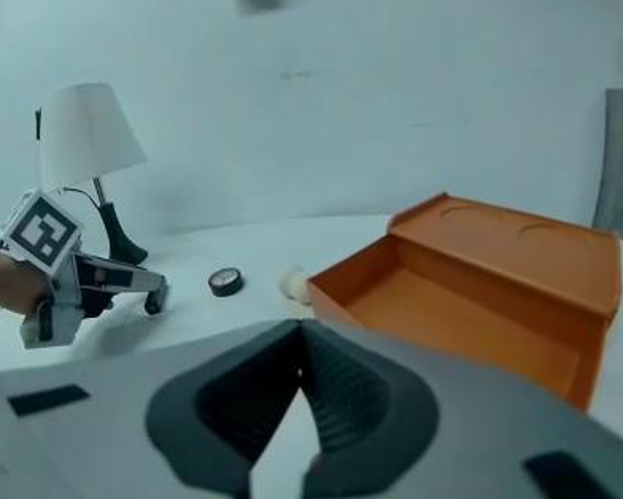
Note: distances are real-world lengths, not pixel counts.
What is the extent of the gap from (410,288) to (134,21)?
78.8 centimetres

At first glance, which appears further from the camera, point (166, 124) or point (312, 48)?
point (166, 124)

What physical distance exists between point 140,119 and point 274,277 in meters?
0.50

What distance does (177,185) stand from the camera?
52.6 centimetres

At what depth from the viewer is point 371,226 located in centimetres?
46.1

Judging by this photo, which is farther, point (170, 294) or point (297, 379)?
point (170, 294)

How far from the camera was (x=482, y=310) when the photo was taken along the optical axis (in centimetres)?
22.8

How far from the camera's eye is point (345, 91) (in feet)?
1.36

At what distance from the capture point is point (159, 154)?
48.9 centimetres

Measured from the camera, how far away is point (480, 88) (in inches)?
15.34

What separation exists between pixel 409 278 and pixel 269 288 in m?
0.19

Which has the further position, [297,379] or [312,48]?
[312,48]

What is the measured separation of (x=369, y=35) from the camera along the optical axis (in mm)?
353

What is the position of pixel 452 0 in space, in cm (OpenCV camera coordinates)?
(31.4, -50.8, 29.6)

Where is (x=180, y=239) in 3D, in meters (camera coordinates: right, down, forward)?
(-0.313, -0.016, 0.533)

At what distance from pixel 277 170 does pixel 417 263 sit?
1.164 ft

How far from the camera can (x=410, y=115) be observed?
0.43 m

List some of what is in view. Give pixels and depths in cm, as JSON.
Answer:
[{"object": "orange box", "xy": [493, 297], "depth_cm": 21.2}]
